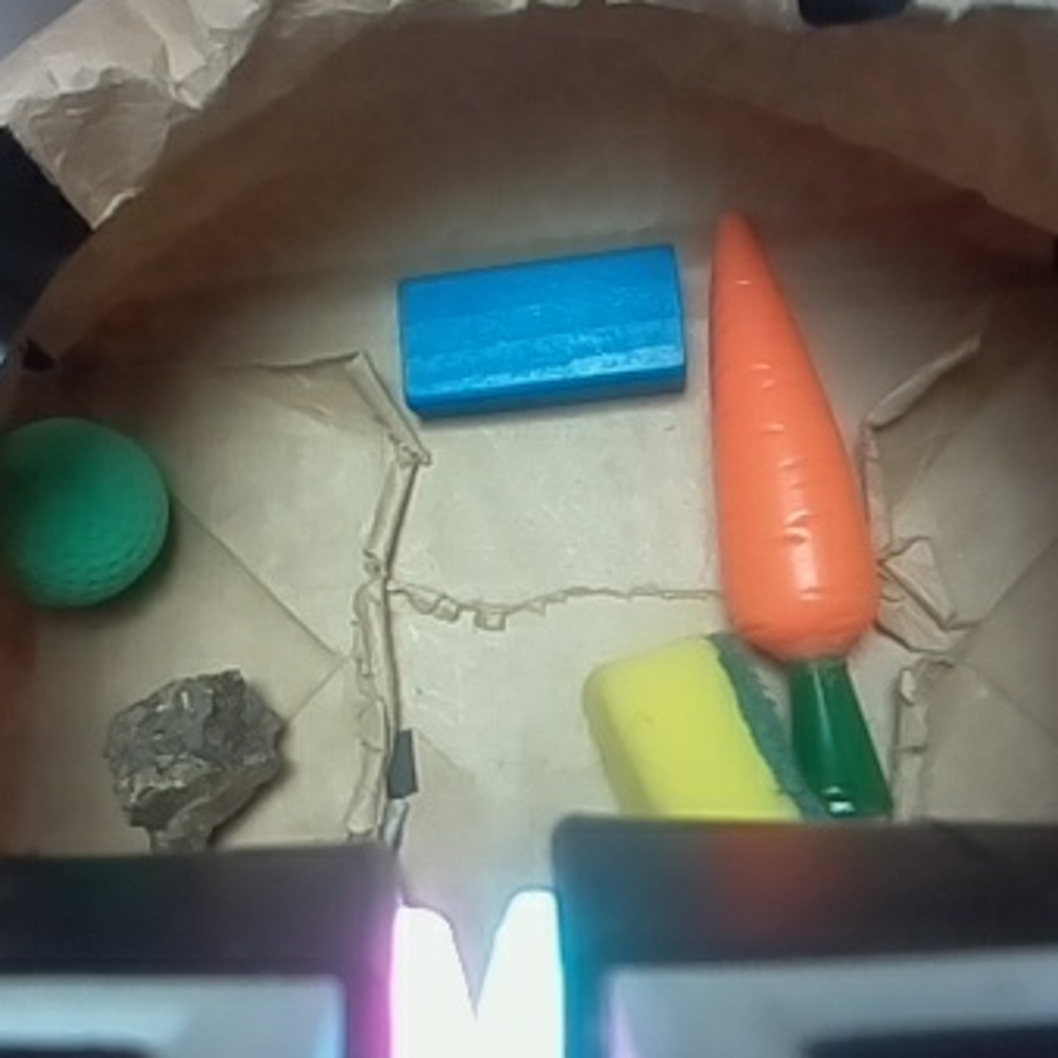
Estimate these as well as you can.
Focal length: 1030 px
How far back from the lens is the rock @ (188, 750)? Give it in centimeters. 22.4cm
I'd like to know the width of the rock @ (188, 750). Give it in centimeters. 3.7cm
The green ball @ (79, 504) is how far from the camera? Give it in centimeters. 23.1cm
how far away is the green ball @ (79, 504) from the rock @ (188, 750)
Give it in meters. 0.061m
